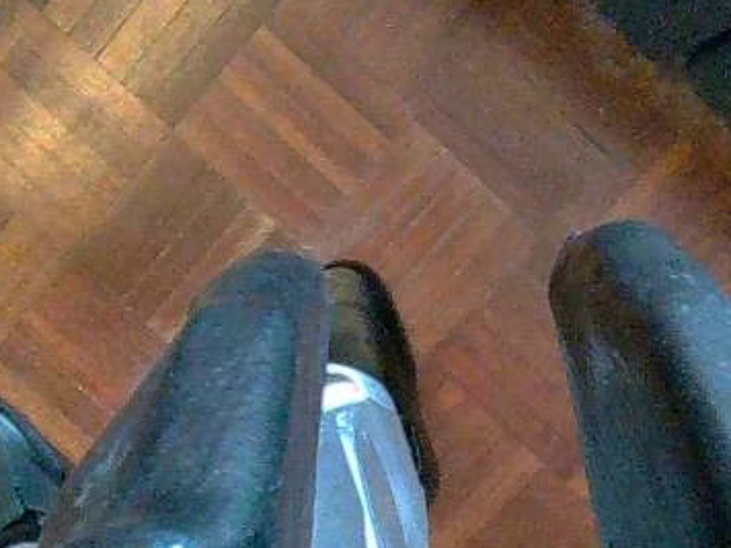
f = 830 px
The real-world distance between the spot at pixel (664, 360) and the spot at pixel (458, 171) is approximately 57.6 centimetres.
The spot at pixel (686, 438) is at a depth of 6.0 centimetres.
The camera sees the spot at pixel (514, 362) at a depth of 63.5 centimetres.
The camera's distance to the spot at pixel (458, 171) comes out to 63.3 centimetres.
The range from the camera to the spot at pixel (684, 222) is 62.4 centimetres.
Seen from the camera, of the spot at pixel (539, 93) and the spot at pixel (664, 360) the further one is the spot at pixel (539, 93).
